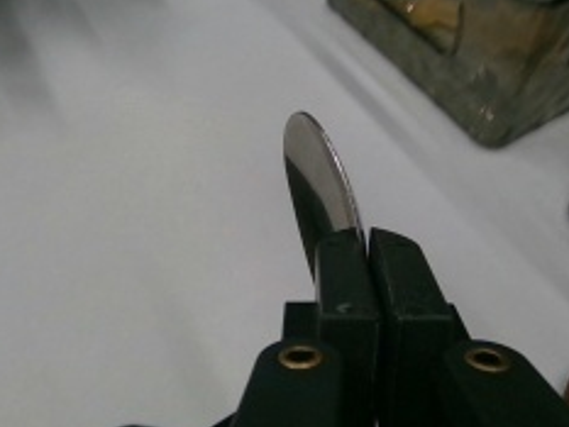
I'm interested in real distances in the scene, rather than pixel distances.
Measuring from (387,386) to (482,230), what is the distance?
15.8cm

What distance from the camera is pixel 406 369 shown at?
74 mm

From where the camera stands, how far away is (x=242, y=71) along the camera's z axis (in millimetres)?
292

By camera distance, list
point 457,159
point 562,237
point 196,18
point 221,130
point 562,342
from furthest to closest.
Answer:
1. point 196,18
2. point 221,130
3. point 457,159
4. point 562,237
5. point 562,342

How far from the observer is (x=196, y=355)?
7.69 inches

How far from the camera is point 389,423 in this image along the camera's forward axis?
0.08m

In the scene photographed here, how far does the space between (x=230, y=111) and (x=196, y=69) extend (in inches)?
1.61

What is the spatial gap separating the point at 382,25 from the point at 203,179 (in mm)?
124

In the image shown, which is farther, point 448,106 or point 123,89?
point 123,89

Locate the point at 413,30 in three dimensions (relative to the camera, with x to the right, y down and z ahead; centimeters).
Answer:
(6.2, -8.8, 25.5)

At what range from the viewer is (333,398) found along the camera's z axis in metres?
0.06

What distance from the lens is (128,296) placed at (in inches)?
8.40

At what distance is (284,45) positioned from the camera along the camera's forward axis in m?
0.30

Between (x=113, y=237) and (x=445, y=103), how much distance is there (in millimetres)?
166

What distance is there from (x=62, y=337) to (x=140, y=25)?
0.659 feet

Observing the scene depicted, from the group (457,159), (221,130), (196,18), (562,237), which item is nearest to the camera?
(562,237)

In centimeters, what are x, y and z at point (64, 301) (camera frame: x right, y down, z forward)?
(-8.7, 3.5, 21.5)

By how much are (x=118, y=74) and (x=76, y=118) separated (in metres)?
0.04

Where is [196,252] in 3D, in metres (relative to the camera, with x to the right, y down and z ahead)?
(-0.036, 0.016, 0.223)

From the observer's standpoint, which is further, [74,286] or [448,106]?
[448,106]

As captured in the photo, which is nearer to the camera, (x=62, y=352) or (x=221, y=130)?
(x=62, y=352)

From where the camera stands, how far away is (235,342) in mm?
197

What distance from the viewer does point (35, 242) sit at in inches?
9.19
